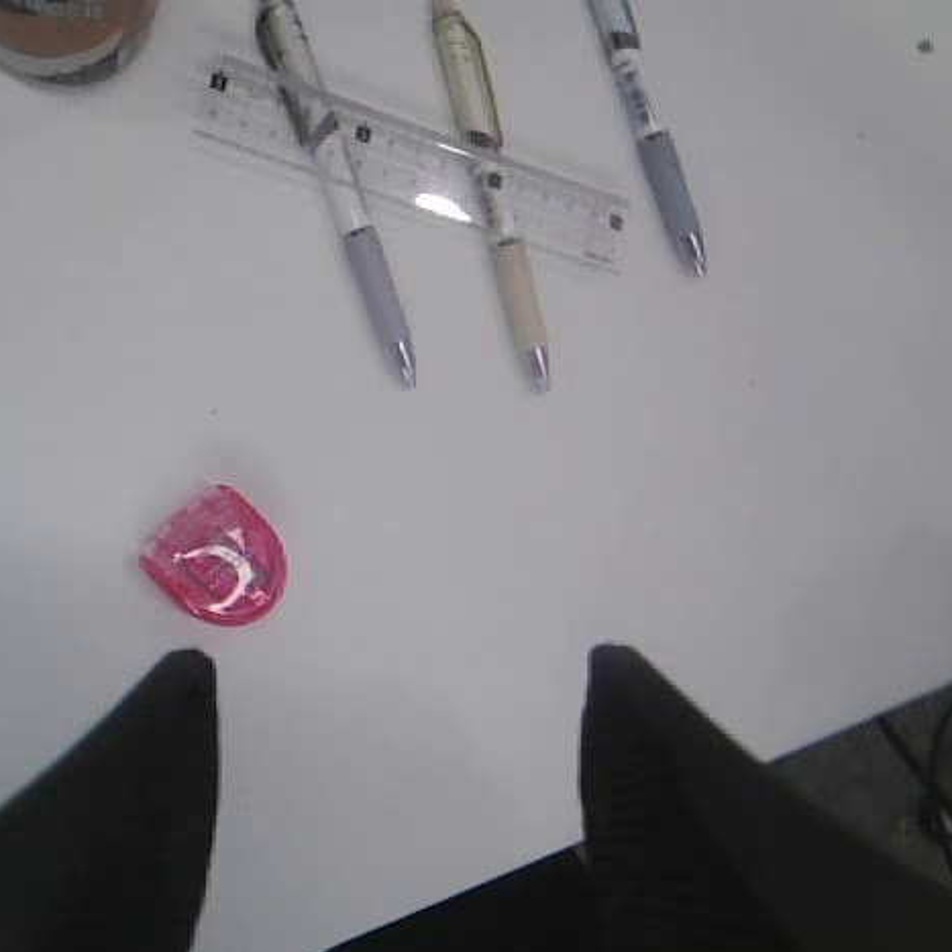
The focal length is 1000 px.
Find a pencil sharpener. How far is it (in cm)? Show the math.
Pixel: (217, 559)
Opposite edges: (176, 515), (269, 609)
Apparent span = √((269 - 176)² + (609 - 515)²) = 132 px
True span ≈ 4.1 cm
Depth = focal length × true span / apparent span = 1000 × 4.1 / 132 = 31.1 cm
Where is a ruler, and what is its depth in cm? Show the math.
Pixel: (420, 168)
Opposite edges: (203, 91), (620, 238)
Apparent span = √((620 - 203)² + (238 - 91)²) = 442 px
True span ≈ 16.0 cm
Depth = focal length × true span / apparent span = 1000 × 16.0 / 442 = 36.2 cm
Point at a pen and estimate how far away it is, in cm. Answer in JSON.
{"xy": [282, 35], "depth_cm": 33.6}
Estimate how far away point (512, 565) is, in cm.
35.6
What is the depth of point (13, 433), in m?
0.304
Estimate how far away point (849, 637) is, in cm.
40.1
